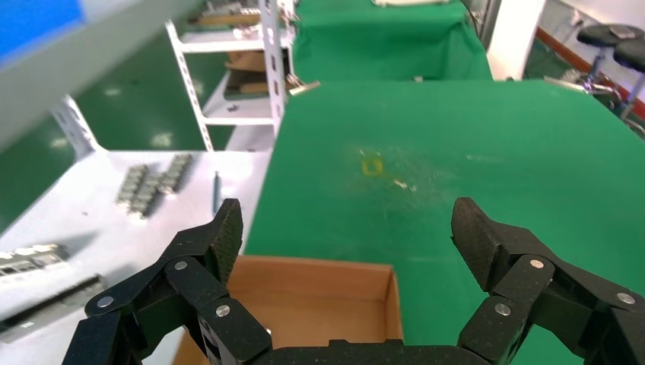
Question: What's the depth to the box seen at [305, 293], in metres?
Answer: 0.36 m

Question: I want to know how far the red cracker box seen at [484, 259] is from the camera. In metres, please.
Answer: not in frame

Question: Now find how far the point at [284, 313] is from the point at [585, 22]. In metres, please.
Answer: 3.49 m

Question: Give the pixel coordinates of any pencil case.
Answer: not in frame

